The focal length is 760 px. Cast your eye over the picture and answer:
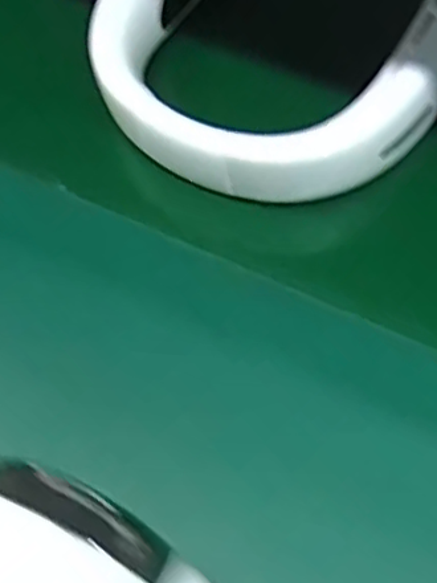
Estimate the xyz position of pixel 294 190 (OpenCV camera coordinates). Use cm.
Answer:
(4.0, -5.3, 39.9)

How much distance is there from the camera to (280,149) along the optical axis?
0.381m

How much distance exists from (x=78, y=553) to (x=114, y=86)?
1.046 feet

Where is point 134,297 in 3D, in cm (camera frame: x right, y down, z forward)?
(-4.8, 0.4, 44.5)

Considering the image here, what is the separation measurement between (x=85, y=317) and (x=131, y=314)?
2.6 cm

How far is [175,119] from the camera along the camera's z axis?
397 millimetres

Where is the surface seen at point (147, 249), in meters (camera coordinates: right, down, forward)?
(-0.039, -0.023, 0.432)

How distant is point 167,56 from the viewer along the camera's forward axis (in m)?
0.479

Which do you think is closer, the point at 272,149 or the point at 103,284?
the point at 272,149

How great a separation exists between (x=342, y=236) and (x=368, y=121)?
0.280 feet

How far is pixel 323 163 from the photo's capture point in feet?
1.261

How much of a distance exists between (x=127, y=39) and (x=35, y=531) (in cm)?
34.0

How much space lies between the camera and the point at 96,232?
42.0 cm

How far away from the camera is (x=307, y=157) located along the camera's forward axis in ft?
1.251

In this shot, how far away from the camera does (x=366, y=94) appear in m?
0.388

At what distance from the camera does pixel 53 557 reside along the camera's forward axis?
0.140m

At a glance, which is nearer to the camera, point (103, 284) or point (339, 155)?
point (339, 155)

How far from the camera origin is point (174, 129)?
397mm

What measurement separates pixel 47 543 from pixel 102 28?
1.129ft
